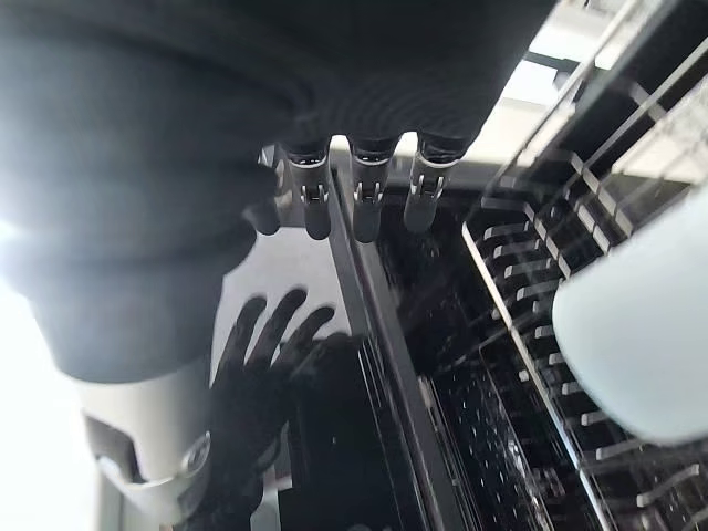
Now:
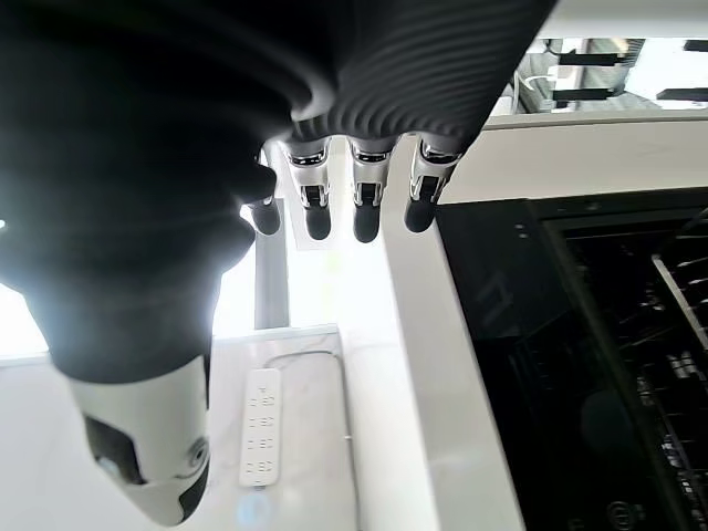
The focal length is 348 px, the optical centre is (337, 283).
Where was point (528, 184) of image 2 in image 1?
hidden
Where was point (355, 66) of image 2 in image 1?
on the gripper
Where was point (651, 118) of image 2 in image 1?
hidden
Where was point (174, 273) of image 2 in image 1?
on the gripper
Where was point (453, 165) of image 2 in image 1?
on the gripper
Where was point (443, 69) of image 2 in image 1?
on the gripper
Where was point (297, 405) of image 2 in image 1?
hidden
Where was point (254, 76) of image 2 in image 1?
on the gripper
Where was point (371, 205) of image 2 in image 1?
on the gripper
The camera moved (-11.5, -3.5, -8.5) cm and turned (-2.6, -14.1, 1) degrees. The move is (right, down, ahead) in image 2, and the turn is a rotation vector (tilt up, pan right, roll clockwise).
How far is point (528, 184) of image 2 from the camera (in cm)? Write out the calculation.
In image 1: hidden, so can't triangulate
Estimated depth ≈ 32.8 cm
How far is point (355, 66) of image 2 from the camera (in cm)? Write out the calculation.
In image 1: it moves with the camera, so can't triangulate
Estimated depth ≈ 6.0 cm
